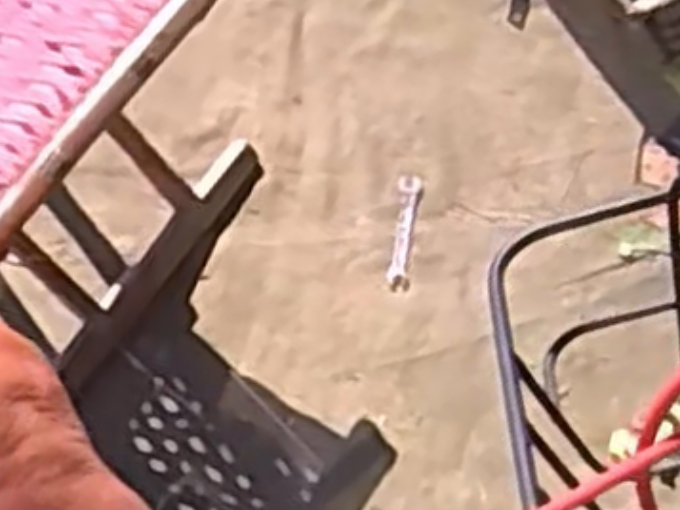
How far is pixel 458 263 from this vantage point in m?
1.25

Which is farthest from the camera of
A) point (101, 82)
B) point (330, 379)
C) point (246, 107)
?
point (246, 107)

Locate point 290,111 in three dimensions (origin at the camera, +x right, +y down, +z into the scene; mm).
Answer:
(-51, -147, 1335)

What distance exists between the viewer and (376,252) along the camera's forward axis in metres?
1.27

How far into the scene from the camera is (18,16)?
3.509 ft

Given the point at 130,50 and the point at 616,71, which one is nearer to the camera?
the point at 130,50

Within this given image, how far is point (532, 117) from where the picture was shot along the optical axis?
130.1cm

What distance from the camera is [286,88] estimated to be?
136.9 cm

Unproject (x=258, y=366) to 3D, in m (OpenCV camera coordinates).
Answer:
(-0.076, 0.104, 1.219)

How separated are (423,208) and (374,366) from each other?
0.558ft

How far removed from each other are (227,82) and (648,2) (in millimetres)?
440

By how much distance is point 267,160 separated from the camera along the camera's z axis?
1.31 meters

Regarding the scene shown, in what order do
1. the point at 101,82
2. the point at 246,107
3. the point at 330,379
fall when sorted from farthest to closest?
the point at 246,107
the point at 330,379
the point at 101,82

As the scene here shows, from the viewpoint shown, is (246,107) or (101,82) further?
(246,107)

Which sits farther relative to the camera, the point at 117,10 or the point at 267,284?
the point at 267,284

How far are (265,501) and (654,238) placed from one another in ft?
1.45

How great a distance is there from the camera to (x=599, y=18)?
4.370ft

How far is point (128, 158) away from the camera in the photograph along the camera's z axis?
4.160 ft

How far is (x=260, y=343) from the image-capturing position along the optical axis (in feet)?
4.02

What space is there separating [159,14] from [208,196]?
27.3 cm

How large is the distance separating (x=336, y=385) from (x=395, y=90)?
1.067 feet

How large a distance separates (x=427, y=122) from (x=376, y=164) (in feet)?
0.23

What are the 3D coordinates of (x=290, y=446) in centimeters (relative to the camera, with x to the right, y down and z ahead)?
(-4.5, 17.5, 119.5)
